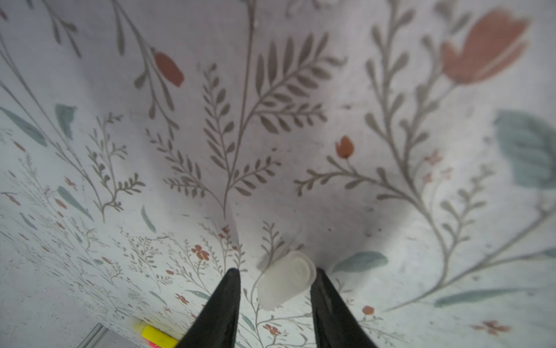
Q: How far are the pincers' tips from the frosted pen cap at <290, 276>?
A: about 0.3 inches
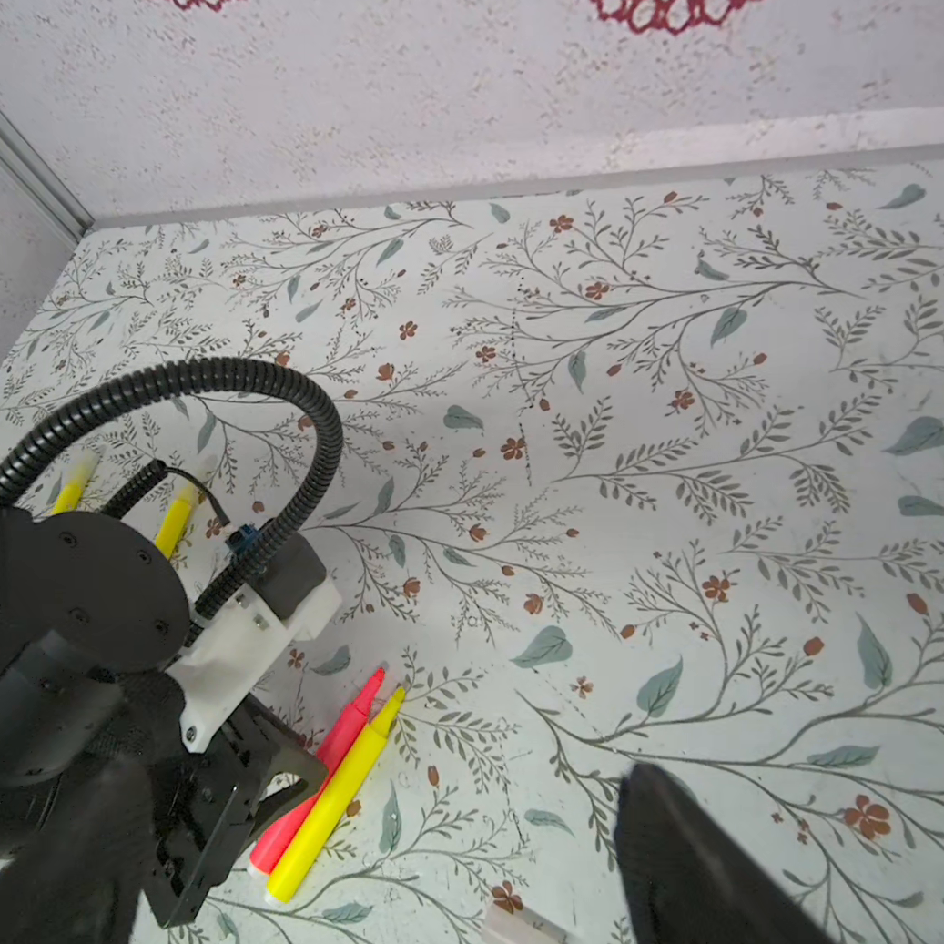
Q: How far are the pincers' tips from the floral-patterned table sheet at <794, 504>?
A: about 13.0 inches
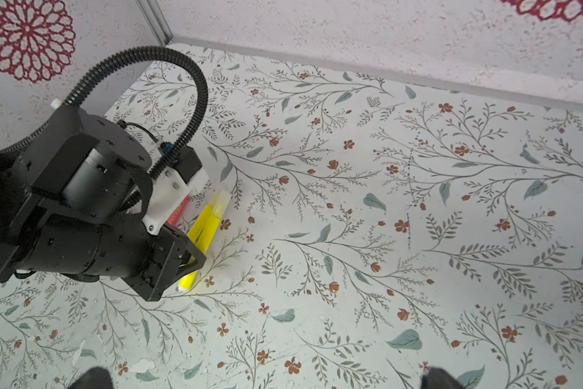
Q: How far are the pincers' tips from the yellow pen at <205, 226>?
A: about 14.6 inches
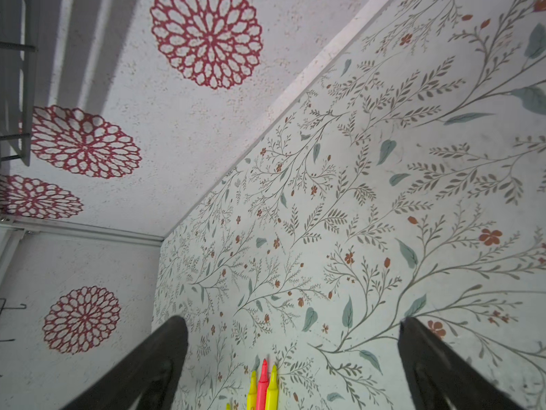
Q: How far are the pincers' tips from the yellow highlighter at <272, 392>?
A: about 11.3 inches
